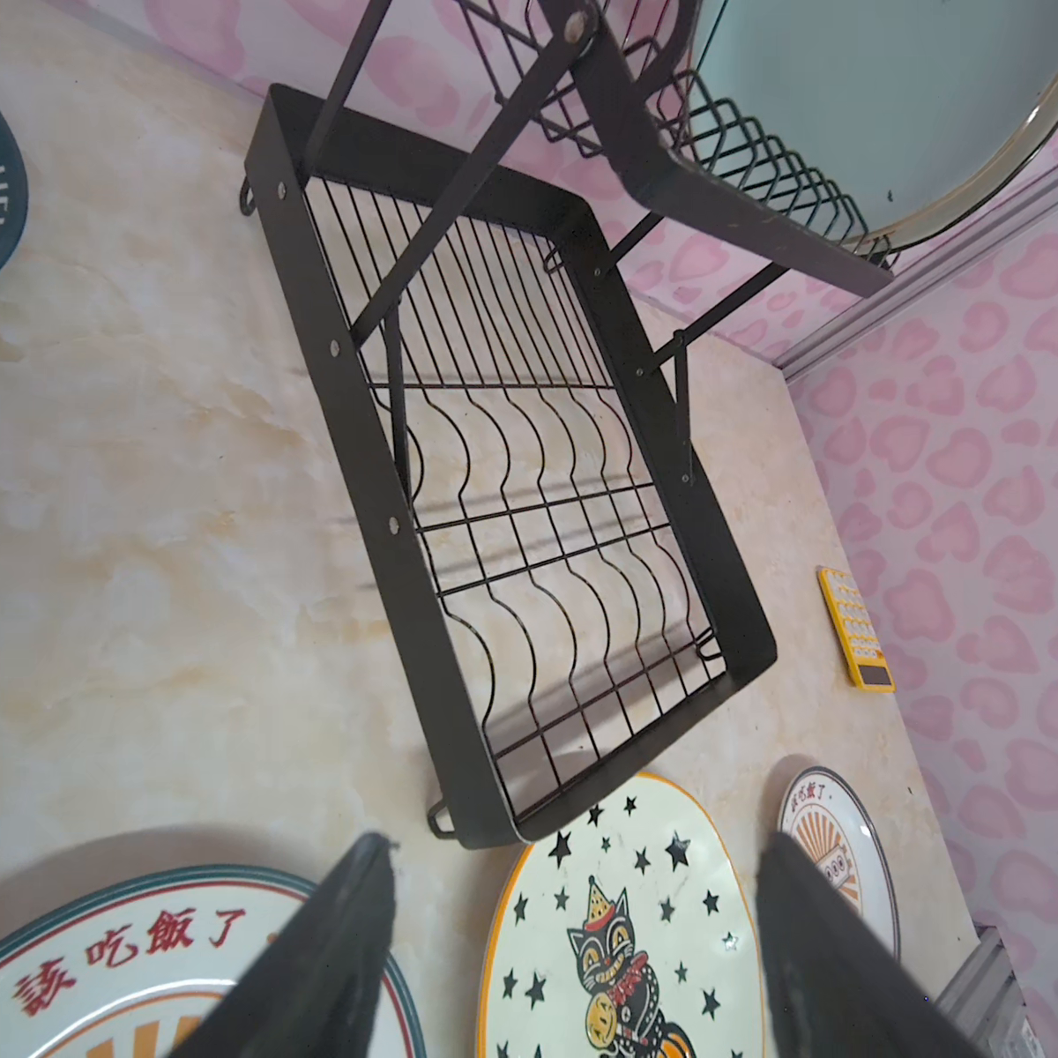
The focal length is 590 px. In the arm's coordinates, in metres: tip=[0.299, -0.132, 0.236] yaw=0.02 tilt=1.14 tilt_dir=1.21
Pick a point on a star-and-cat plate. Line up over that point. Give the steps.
Star-and-cat plate: pixel (643, 857)
Where the gripper would land: (223, 896)
Offset right in the picture: about 0.245 m
Offset up in the picture: about 0.021 m
Picture right, in the arm's axes = (cos(yaw), sin(yaw)) = (cos(0.02), sin(0.02)) = (1.000, 0.020)
Picture up, in the arm's axes = (-sin(yaw), cos(yaw)) = (-0.020, 1.000)
Move = offset right * picture right + offset up * picture up = 0.245 * (1.000, 0.020) + 0.021 * (-0.020, 1.000) = (0.245, 0.026) m
New position = tip + move = (0.299, -0.132) + (0.245, 0.026) = (0.544, -0.106) m
Length of the move = sqrt(0.245^2 + 0.026^2) = 0.246 m
Already lined up (within 0.02 m)? 0.246 >= 0.02, so no
